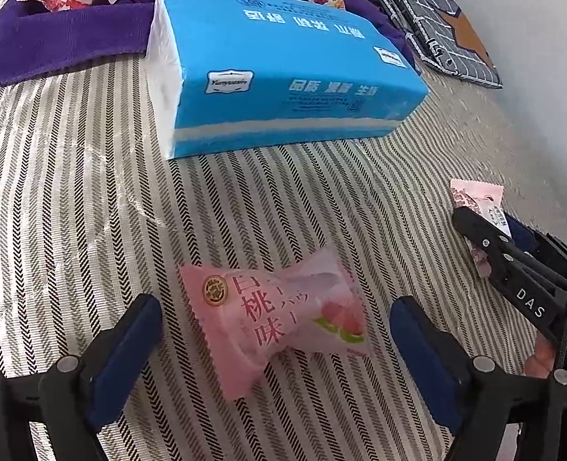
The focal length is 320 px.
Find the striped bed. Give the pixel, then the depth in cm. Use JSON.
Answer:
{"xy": [25, 216], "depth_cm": 10.6}

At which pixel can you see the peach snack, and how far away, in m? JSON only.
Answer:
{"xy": [276, 324], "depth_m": 0.106}

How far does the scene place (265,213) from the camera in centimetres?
15.5

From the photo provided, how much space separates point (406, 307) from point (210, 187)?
4.04 inches

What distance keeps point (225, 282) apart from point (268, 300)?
0.016 metres

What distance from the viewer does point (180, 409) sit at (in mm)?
103

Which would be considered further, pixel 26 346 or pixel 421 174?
pixel 421 174

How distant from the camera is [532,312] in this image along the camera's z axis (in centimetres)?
12.6

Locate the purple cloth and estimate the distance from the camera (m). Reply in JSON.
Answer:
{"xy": [66, 37], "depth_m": 0.127}

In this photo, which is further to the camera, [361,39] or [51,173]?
[361,39]

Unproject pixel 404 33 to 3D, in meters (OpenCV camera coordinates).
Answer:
(0.173, -0.274, 0.354)

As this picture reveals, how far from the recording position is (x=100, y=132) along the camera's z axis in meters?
0.139

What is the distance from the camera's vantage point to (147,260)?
0.404ft

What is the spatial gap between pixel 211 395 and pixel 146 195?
0.091 m

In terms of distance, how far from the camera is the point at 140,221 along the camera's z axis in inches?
5.06

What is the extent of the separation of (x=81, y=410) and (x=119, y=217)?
0.090 meters

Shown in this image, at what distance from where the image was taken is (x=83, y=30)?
0.428ft

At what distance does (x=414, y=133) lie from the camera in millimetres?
245

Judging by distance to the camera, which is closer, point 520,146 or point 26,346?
point 26,346

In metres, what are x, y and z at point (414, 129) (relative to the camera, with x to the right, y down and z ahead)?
(0.114, -0.086, 0.247)

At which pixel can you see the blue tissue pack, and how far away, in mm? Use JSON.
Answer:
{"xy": [281, 73], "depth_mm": 121}
